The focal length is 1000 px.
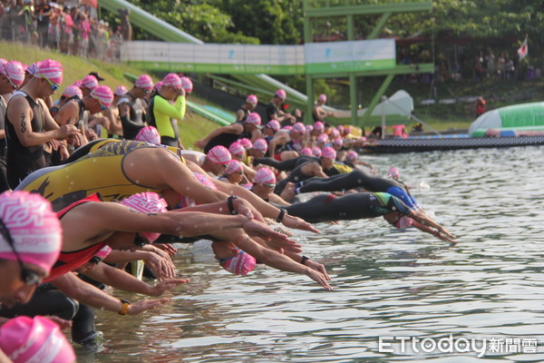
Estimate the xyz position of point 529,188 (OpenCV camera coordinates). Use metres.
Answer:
(5.42, 0.14, 20.98)

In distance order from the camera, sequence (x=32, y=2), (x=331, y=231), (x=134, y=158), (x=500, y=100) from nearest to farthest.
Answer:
(x=134, y=158) → (x=331, y=231) → (x=32, y=2) → (x=500, y=100)

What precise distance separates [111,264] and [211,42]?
1610 inches

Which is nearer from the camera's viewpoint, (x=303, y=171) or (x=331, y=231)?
(x=331, y=231)

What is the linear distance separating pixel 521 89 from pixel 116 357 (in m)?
50.5

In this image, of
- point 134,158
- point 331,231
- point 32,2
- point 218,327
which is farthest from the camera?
point 32,2

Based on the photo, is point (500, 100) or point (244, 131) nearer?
point (244, 131)

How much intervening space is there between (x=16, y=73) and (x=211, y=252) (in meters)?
4.08

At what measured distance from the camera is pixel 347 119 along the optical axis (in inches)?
1762

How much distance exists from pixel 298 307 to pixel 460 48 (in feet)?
171

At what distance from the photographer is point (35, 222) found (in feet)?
12.8

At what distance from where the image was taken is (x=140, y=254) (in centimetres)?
791

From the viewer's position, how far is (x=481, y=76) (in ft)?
188

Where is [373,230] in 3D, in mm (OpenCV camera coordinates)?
(1557, 761, 15383)

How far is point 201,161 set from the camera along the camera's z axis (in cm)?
1225

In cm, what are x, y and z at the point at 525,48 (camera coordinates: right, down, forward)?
(1267, -664, 4994)

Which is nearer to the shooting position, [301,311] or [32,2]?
[301,311]

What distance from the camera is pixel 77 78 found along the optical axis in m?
27.3

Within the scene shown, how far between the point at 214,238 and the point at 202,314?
4.48 feet

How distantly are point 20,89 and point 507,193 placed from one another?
12589mm

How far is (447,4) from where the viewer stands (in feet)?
197

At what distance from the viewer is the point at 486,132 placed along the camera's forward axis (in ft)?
127

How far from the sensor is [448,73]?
192 ft
